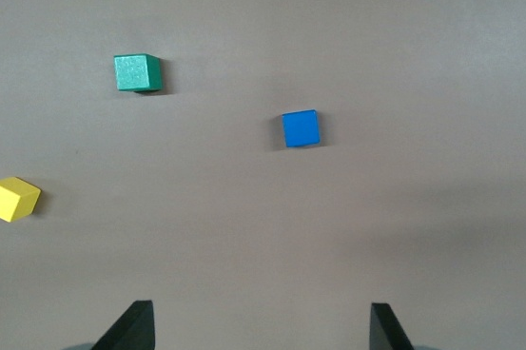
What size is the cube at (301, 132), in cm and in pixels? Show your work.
Actual span ~ 5.1 cm
Edges: (298, 111), (303, 146)
Apparent span = sqrt((303 - 298)**2 + (146 - 111)**2) = 35 px
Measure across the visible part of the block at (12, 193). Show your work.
Actual span ~ 6.8 cm
Edges: (1, 218), (19, 179)
Apparent span = sqrt((19 - 1)**2 + (218 - 179)**2) = 43 px
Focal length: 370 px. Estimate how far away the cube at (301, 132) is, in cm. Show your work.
Distance = focal length * actual span / apparent span = 370 * 5.1 / 35 = 53.9 cm
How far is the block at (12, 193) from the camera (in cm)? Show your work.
Distance = focal length * actual span / apparent span = 370 * 6.8 / 43 = 58.5 cm
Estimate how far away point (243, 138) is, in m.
0.59
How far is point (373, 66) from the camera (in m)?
0.57
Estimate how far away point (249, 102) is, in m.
0.58
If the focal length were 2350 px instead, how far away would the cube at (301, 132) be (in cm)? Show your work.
Distance = focal length * actual span / apparent span = 2350 * 5.1 / 35 = 342.4 cm
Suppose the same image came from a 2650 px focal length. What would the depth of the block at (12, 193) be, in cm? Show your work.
Distance = focal length * actual span / apparent span = 2650 * 6.8 / 43 = 419.1 cm
